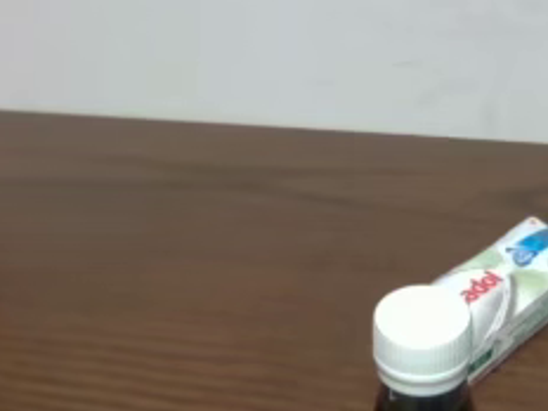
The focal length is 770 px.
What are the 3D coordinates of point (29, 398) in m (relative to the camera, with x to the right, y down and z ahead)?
(-0.111, 0.091, 0.387)

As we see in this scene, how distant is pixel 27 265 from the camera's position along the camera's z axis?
499 mm

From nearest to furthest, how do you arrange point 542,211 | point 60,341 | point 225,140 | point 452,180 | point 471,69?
point 60,341
point 542,211
point 452,180
point 471,69
point 225,140

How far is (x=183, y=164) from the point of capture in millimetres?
610

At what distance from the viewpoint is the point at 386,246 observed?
1.553 ft

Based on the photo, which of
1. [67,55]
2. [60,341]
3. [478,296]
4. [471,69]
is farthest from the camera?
[67,55]

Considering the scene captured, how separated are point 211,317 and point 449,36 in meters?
0.29

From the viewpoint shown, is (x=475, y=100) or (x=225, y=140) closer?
(x=475, y=100)

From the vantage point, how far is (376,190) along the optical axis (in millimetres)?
544

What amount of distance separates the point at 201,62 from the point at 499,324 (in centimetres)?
38.3

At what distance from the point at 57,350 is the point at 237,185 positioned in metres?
0.19

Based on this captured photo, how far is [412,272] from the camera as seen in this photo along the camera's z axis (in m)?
0.44

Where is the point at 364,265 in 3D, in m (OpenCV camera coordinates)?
(0.055, 0.036, 0.457)

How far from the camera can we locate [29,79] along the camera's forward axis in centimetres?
72.3

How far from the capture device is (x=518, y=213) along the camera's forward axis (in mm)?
493

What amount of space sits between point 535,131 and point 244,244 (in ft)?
0.83

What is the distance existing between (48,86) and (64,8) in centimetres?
7.4

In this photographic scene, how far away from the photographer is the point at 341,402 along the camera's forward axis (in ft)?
1.16

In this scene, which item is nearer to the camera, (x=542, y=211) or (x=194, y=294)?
(x=194, y=294)

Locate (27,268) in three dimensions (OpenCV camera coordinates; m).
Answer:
(-0.141, 0.038, 0.496)

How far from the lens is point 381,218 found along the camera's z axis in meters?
0.51

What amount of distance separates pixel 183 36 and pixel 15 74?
0.16m
